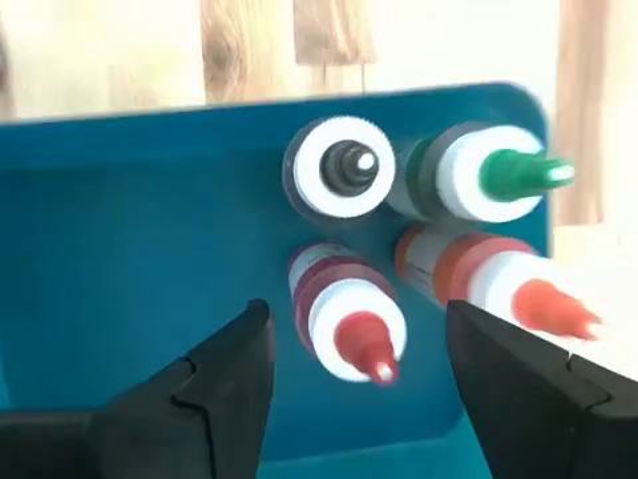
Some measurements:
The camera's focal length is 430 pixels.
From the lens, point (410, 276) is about 196 mm away.
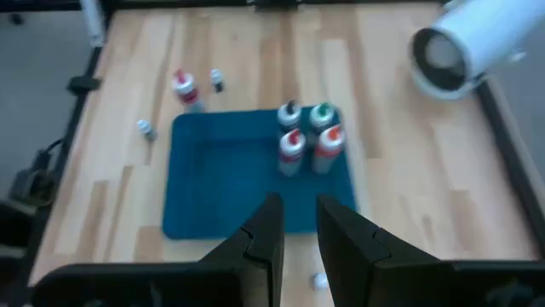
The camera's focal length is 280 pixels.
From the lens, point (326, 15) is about 601 mm away.
